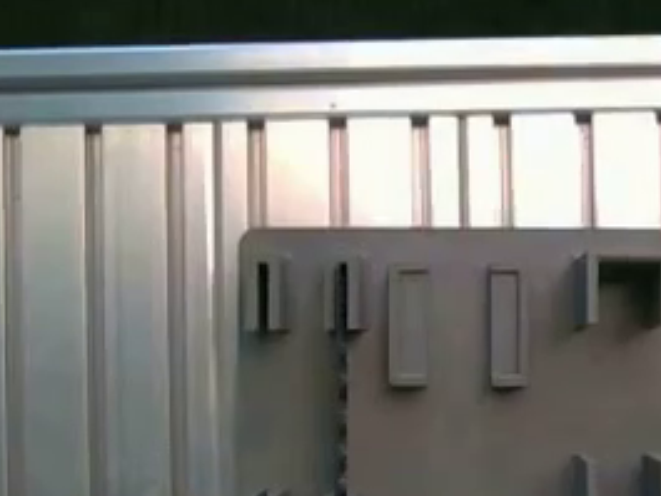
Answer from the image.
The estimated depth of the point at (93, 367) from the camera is 48.9 centimetres.
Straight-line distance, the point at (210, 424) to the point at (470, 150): 18.1 centimetres.
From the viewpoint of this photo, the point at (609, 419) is 44.8 centimetres away.
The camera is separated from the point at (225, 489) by 47.4 centimetres.
